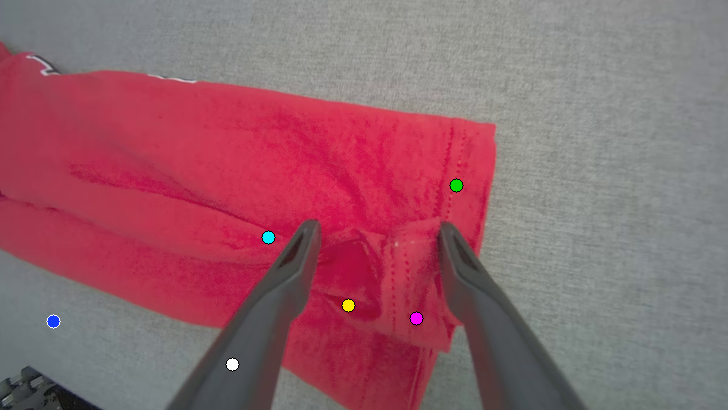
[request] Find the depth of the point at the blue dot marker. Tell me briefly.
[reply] Depth: 16.3 centimeters.
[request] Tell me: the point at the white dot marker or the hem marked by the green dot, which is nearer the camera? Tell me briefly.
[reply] The point at the white dot marker is nearer the lens.
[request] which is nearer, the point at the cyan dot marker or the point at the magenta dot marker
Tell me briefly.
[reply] The point at the magenta dot marker.
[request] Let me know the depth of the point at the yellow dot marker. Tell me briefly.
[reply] Its depth is about 12.0 centimeters.
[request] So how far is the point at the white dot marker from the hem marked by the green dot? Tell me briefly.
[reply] ~9.5 centimeters
